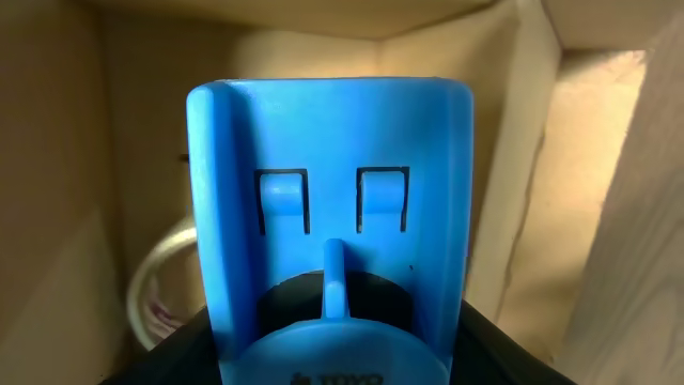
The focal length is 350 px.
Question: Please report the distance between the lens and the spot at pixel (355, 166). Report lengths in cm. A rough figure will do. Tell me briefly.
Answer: The spot at pixel (355, 166) sits about 7cm away.

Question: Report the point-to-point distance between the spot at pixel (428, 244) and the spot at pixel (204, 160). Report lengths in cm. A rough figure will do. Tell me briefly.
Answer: About 5cm apart.

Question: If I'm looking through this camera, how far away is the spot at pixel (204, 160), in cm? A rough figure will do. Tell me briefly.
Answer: About 6cm from the camera.

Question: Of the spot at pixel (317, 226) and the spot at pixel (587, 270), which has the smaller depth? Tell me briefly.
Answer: It's the spot at pixel (317, 226).

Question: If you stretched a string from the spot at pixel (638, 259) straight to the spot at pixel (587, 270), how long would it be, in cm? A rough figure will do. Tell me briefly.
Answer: They're about 5cm apart.

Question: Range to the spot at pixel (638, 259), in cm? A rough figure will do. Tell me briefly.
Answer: I'd estimate 27cm.

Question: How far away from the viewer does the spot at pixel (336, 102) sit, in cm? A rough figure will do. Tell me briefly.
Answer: That's 7cm.

